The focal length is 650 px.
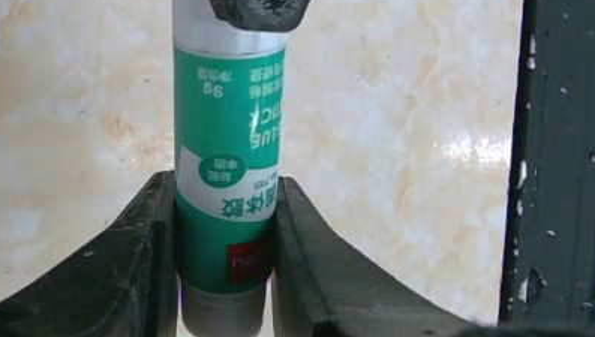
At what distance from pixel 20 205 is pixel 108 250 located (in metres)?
0.181

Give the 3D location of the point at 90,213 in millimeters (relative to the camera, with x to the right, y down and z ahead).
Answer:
(-88, 19, 268)

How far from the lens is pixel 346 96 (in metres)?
0.310

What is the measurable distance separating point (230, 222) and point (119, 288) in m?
0.036

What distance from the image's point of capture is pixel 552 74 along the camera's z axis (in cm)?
35.7

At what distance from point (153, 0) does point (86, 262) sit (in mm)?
197

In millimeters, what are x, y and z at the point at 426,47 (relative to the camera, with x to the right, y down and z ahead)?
(63, -60, 325)

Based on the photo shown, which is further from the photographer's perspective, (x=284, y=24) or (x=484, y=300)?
(x=484, y=300)

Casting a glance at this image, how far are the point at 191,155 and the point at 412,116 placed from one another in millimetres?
230

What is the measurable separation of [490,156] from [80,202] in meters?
0.210

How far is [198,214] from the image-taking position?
0.382 ft

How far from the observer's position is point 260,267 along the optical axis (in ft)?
0.409

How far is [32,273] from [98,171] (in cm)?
5.0

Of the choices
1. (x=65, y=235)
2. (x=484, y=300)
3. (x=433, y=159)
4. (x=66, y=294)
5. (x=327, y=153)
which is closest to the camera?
(x=66, y=294)

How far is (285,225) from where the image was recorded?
0.370ft

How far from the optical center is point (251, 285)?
0.125 m

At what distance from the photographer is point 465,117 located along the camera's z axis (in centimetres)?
34.0

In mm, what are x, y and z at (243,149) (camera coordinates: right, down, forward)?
(-9, -3, 110)

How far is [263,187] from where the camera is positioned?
116mm

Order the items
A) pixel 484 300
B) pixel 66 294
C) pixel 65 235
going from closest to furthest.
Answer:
pixel 66 294
pixel 65 235
pixel 484 300

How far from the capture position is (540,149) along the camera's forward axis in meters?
0.361

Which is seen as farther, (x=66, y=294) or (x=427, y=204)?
(x=427, y=204)
